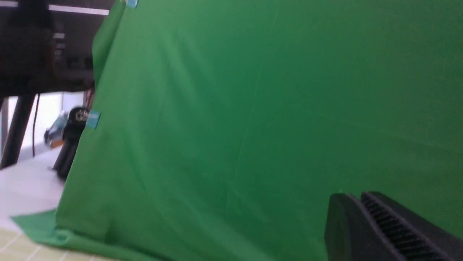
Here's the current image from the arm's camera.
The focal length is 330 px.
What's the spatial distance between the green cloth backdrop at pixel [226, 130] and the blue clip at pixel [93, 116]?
My estimate is 28.9 centimetres.
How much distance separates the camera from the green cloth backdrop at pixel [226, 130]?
Somewhere near 70.0 centimetres.
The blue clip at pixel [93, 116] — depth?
Roughly 71.2 centimetres from the viewpoint.
